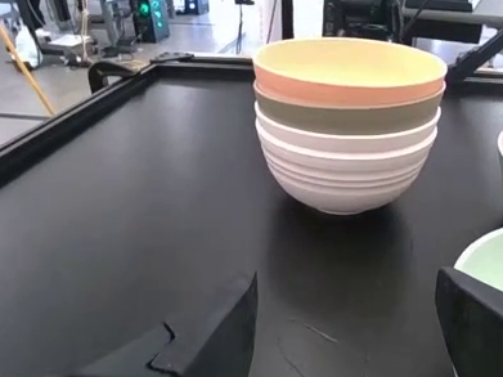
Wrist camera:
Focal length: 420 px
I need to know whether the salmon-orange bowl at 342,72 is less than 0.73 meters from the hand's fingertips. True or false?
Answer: true
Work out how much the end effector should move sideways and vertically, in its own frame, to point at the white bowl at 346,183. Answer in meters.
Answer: 0.016 meters right, 0.027 meters down
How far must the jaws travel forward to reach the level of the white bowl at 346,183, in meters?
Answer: ~0.204 meters
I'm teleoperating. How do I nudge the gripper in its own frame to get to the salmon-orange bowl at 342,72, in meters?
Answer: 0.019 meters right, 0.050 meters up, 0.315 meters forward
